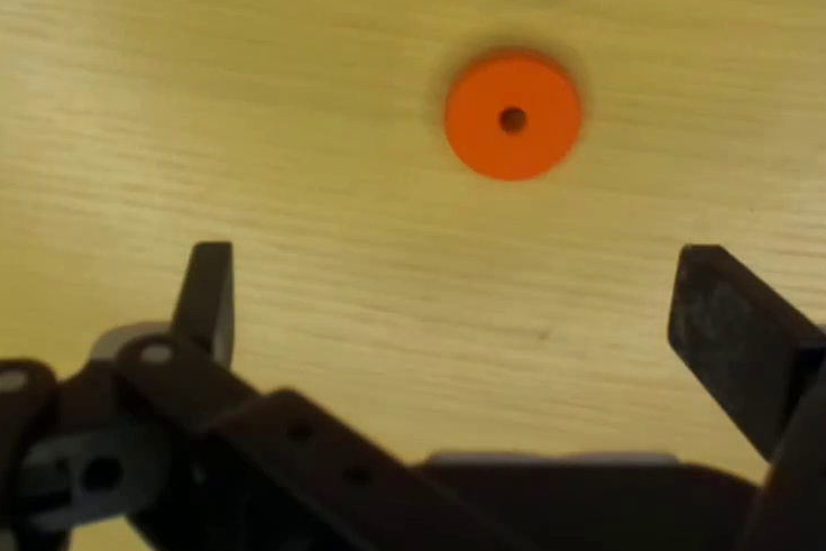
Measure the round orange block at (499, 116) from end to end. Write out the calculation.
Physical span ≈ 3.7 cm
Opposite edges: (444, 116), (580, 116)
Span in pixels = 580 - 444 = 136 px
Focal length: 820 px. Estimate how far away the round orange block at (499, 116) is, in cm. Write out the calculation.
Depth = focal length * physical span / span in pixels = 820 * 3.7 / 136 = 22.3 cm
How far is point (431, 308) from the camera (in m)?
0.265
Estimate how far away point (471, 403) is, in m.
0.277
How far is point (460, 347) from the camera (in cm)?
26.9
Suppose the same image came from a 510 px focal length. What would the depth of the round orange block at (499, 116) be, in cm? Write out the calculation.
Depth = focal length * physical span / span in pixels = 510 * 3.7 / 136 = 13.9 cm
